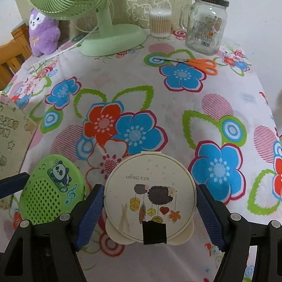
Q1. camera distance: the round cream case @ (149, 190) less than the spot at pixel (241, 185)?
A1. Yes

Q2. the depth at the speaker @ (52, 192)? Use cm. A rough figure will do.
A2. Roughly 12 cm

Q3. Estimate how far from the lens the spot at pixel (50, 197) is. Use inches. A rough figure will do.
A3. Roughly 5 in

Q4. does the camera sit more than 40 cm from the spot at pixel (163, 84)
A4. No

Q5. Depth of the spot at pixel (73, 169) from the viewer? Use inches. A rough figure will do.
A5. Roughly 5 in

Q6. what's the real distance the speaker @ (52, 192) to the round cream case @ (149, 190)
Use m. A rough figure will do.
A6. Roughly 0.09 m

